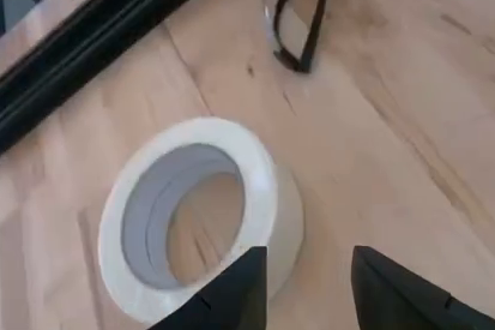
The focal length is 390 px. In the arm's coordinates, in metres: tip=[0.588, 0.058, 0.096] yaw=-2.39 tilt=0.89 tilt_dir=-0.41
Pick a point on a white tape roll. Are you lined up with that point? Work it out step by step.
White tape roll: at (207, 147)
Going straight down, the gripper lands at: (387, 311)
Offset right in the image ≈ -0.082 m
Offset up in the image ≈ 0.090 m
Image right, in the arm's axes = (cos(yaw), sin(yaw)) = (cos(-2.39), sin(-2.39)) = (-0.731, -0.683)
Image up, in the arm's axes = (-sin(yaw), cos(yaw)) = (0.683, -0.731)
Move = offset right × image right + offset up × image up = -0.082 × (-0.731, -0.683) + 0.090 × (0.683, -0.731) = (0.121, -0.010) m
Target = tip + move = (0.588, 0.058) + (0.121, -0.010) = (0.709, 0.048) m
Distance to move = √(0.121² + (-0.010)²) = 0.121 m
Lined up (within 0.02 m)? 0.121 ≥ 0.02, so no
